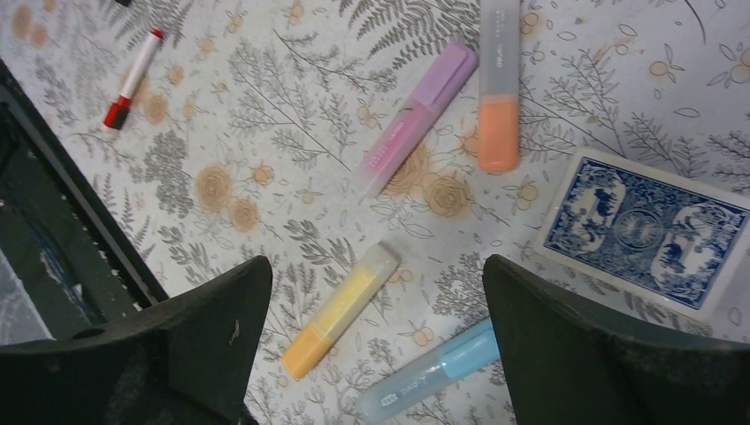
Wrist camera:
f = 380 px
Query: If I put my fingers on the left side of the yellow cap at <305, 351>, from the camera's view, are they between the yellow cap at <305, 351> and the yellow-orange highlighter at <503, 64>? Return JSON.
Result: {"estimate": "no"}
Query: Were the photo reflected across its horizontal midline, where would the yellow-orange highlighter at <503, 64> end up, right or left? Return JSON.
Result: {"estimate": "right"}
